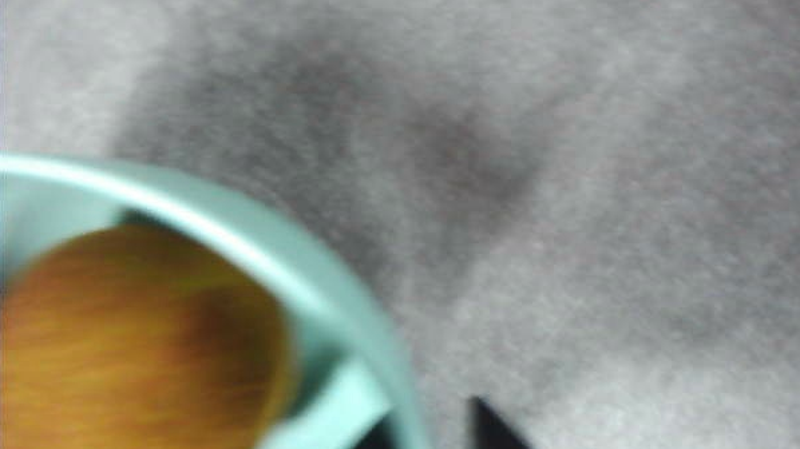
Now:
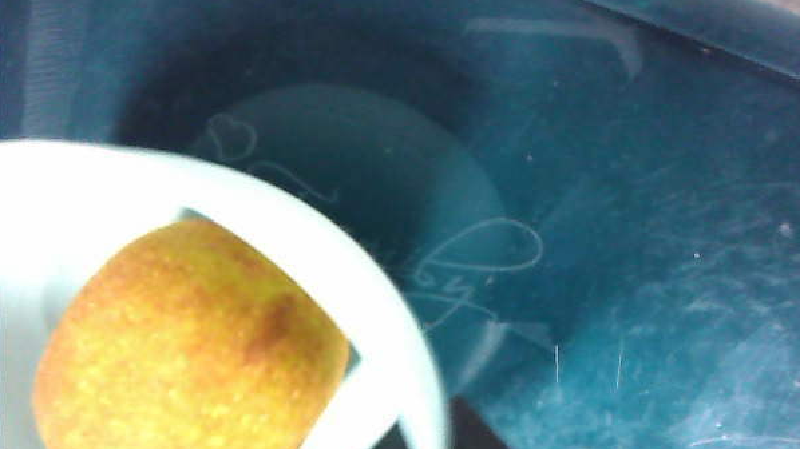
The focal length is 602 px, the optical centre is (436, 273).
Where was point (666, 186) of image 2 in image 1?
out of view
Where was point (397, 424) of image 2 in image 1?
on the gripper
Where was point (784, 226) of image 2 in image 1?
out of view
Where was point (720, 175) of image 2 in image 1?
out of view
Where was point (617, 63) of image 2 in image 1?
out of view
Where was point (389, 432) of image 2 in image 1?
on the gripper
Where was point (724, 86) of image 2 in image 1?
out of view
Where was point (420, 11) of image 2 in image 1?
out of view
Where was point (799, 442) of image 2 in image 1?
out of view
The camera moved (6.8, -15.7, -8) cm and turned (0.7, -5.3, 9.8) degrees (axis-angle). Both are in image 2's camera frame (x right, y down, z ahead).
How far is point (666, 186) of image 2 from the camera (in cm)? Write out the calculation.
In image 1: out of view, so can't triangulate
Depth by eye ≈ 12.7 cm
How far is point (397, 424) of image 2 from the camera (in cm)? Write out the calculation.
In image 1: it moves with the camera, so can't triangulate
Depth by eye ≈ 11.0 cm
